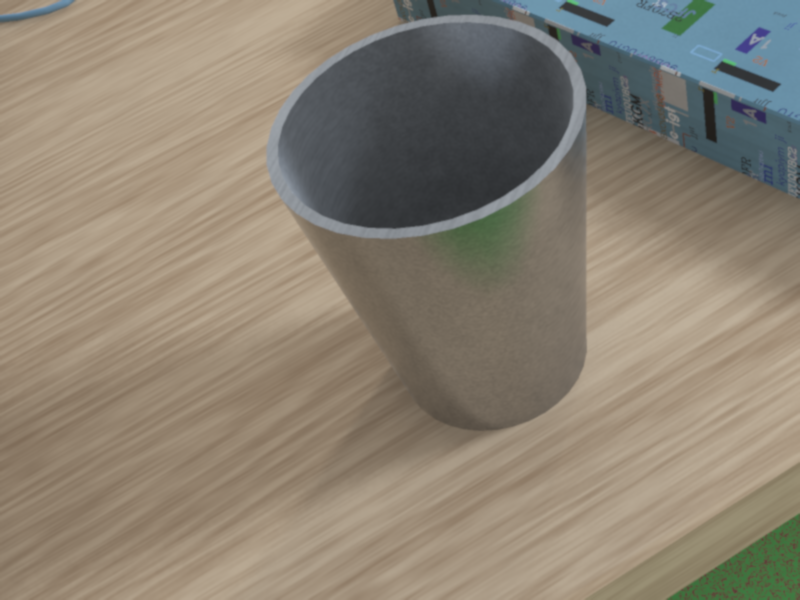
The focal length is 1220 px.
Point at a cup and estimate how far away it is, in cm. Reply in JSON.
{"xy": [436, 158], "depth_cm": 34.8}
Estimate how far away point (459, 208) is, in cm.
35.9
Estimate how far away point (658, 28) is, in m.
0.394
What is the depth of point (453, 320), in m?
0.299
